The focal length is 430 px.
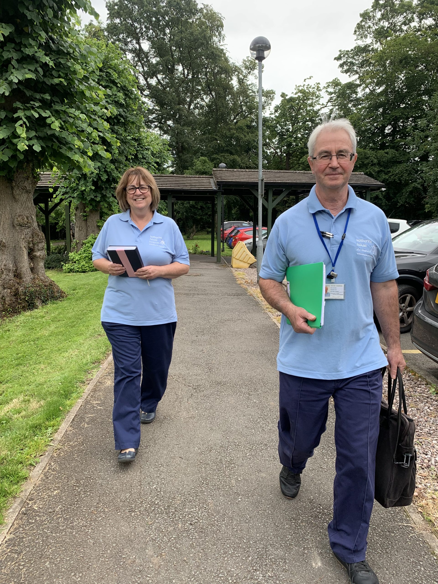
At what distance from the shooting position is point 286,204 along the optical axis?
38688mm

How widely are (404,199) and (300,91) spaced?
18241mm

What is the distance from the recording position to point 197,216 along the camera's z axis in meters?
38.0

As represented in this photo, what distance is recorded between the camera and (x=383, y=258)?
2.27 m

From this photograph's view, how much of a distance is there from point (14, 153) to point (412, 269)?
6.97m

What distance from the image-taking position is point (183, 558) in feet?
7.40

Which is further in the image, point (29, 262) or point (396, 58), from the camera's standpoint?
point (396, 58)

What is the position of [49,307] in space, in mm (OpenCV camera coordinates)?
(-3561, 333, 8938)

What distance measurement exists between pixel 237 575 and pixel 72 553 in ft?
2.89

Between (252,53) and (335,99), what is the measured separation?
33281mm

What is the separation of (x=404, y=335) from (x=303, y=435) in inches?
214

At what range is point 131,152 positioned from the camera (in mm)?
16391

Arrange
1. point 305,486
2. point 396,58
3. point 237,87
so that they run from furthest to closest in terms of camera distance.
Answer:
1. point 237,87
2. point 396,58
3. point 305,486

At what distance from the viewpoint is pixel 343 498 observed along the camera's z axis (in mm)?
2148

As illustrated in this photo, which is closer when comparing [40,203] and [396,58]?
[40,203]

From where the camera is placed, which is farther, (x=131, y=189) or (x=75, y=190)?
(x=75, y=190)

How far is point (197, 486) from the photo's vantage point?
289 cm

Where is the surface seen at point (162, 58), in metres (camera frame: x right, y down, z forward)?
(-5.68, -23.61, 43.00)

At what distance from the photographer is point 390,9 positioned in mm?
37719

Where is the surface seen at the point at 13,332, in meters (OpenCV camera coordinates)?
(-3.50, 0.69, 7.23)

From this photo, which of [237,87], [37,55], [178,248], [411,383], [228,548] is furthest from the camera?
[237,87]

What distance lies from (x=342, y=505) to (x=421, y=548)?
0.64 m

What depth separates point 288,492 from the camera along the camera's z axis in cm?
275
